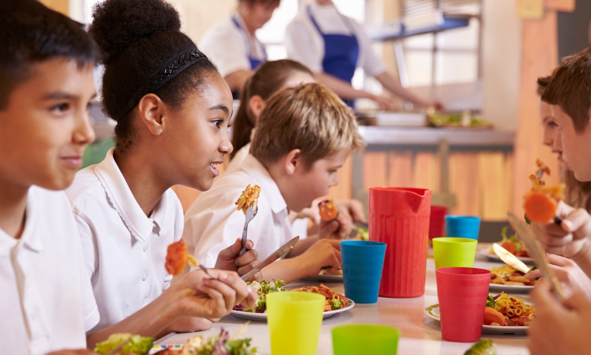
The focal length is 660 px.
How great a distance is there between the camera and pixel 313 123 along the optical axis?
2.06 meters

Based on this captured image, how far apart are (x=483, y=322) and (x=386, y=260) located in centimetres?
37

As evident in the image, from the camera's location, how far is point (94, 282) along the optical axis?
5.04 feet

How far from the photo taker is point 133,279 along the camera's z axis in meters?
1.62

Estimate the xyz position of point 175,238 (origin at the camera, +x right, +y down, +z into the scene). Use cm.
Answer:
(-33, 17, 186)

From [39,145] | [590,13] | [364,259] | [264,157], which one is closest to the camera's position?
[39,145]

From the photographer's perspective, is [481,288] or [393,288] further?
[393,288]

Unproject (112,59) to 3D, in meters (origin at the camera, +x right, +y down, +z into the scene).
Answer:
(-0.46, -0.30, 1.68)

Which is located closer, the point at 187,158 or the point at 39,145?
the point at 39,145

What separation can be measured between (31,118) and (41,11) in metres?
0.18

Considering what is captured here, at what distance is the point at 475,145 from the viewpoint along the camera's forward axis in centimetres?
438

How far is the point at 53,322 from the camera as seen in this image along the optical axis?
1.18 m

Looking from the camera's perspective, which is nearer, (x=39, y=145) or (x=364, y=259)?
(x=39, y=145)

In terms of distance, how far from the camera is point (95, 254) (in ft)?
4.99

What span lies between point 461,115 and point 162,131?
378cm

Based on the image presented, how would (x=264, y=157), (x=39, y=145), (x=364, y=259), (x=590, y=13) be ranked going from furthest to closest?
(x=590, y=13)
(x=264, y=157)
(x=364, y=259)
(x=39, y=145)

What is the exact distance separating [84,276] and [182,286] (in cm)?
24

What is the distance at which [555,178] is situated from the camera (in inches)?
173

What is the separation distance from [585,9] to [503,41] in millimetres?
576

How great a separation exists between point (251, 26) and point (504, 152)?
6.48 feet

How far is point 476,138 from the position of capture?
4357 mm

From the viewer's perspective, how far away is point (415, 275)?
160 cm

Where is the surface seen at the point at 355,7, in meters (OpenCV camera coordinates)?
(0.80, -2.25, 8.67)
